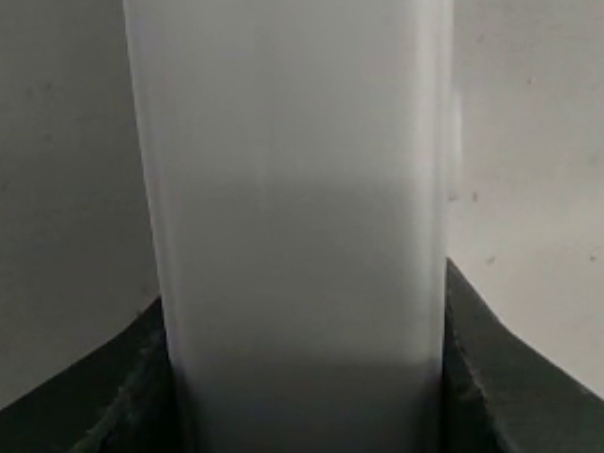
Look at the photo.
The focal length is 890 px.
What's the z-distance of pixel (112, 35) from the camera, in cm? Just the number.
14.1
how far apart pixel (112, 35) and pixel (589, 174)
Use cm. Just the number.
16.4
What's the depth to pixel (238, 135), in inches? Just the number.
3.3
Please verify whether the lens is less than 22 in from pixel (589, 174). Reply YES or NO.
YES
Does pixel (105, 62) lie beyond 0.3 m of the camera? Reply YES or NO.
NO
